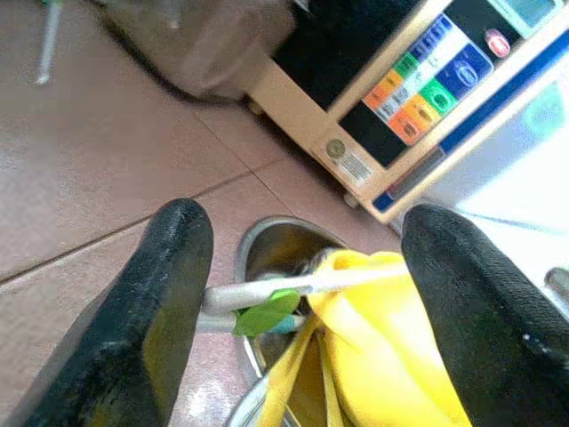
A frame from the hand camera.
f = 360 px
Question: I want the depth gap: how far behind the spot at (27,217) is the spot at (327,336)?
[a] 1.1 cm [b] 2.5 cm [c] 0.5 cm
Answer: [b]

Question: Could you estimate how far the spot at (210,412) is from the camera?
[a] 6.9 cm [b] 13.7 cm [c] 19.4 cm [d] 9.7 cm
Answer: [b]

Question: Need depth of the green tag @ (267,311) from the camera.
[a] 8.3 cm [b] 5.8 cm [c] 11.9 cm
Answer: [c]

